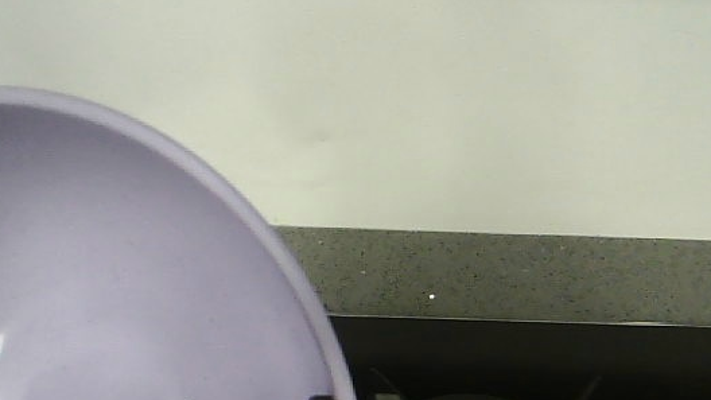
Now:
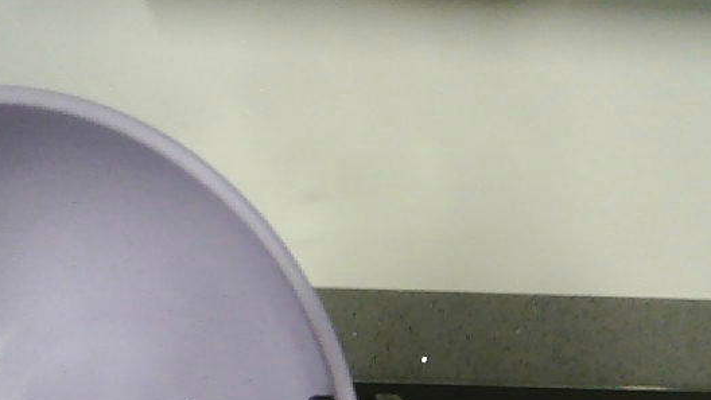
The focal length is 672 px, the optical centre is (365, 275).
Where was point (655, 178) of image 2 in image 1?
[666, 114]
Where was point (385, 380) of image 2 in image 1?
[394, 316]
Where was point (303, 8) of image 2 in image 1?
out of view
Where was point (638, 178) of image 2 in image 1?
[650, 114]
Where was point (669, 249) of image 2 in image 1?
[679, 188]
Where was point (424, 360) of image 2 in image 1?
[432, 297]
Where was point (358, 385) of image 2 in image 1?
[367, 321]
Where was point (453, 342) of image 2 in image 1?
[460, 281]
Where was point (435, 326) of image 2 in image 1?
[443, 265]
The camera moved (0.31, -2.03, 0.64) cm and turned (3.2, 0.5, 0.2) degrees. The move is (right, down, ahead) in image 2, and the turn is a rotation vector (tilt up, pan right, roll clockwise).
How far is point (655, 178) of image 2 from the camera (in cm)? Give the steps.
Same point in image 1: (666, 114)
Lens distortion: small
Without the rotation = (666, 114) rotated by (-3.2, -0.5, -0.2) degrees = (655, 153)
Shift in y = 153 - 178 = -25 px
Pixels from centre = 153 - 275 = -122 px
Depth = (focal length × move down - pixels from centre × move ahead) / shift = (672 × (-2.03) - (-122) × 0.64) / (-25) = (-1364.16 - (-78.08)) / (-25) = -1286.08 / (-25) = 51.4 cm
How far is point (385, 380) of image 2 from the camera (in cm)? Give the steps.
Same point in image 1: (394, 316)
Lens distortion: small
Without the rotation = (394, 316) rotated by (-3.2, -0.5, -0.2) degrees = (388, 354)
Shift in y = 354 - 380 = -26 px
Pixels from centre = 354 - 275 = 79 px
Depth = (focal length × move down - pixels from centre × move ahead) / shift = (672 × (-2.03) - 79 × 0.64) / (-26) = (-1364.16 - 50.56) / (-26) = -1414.72 / (-26) = 54.4 cm
